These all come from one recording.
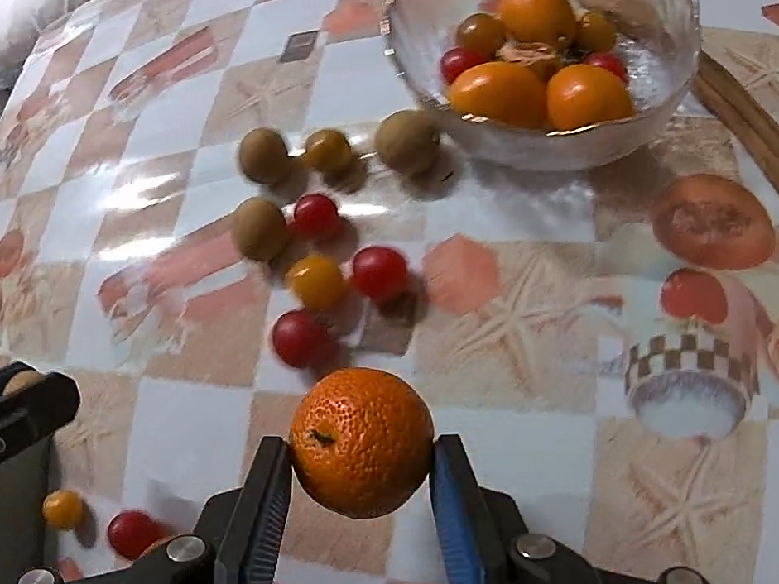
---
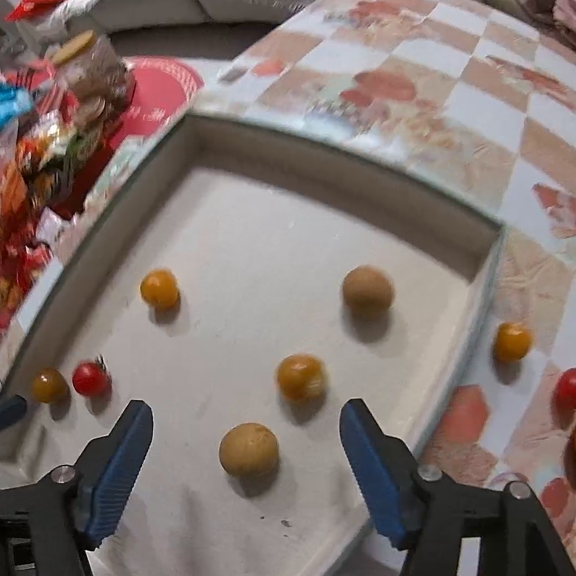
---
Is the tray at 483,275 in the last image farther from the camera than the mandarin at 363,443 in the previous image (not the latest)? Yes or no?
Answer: yes
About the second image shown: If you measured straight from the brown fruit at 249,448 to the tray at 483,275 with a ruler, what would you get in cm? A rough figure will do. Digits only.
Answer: 14
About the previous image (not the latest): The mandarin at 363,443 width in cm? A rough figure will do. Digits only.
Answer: 3
